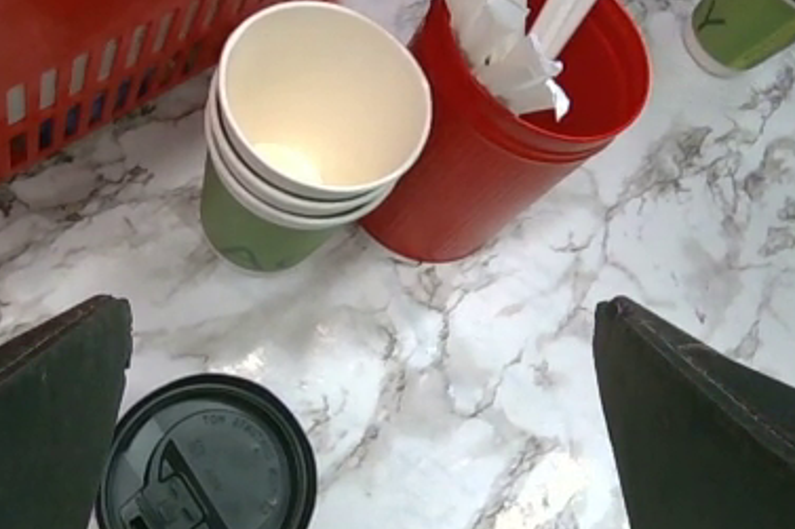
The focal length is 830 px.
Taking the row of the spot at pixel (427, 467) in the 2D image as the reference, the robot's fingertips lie above it.
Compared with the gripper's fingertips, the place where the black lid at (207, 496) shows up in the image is lower.
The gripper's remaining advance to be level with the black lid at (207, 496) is 5.3 cm.
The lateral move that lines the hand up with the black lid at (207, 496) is 7.4 cm to the left.
